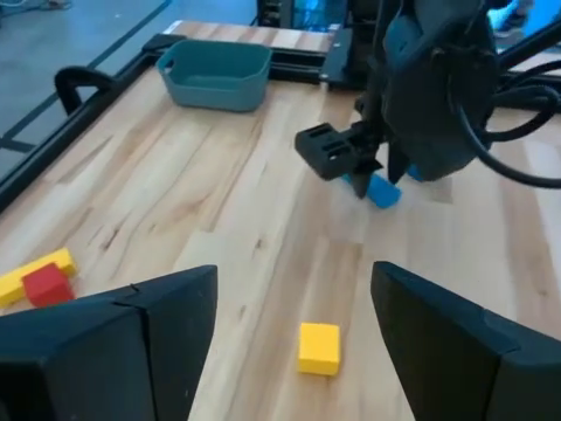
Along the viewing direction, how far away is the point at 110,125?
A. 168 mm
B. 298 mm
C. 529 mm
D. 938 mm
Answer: C.
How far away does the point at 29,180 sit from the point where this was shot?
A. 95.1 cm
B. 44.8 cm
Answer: B.
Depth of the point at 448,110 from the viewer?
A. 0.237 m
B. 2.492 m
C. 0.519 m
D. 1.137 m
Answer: A.
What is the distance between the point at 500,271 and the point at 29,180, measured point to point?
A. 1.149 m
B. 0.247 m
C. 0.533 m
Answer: C.
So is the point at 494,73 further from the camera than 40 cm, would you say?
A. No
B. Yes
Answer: A.
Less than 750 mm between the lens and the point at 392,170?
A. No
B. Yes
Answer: B.
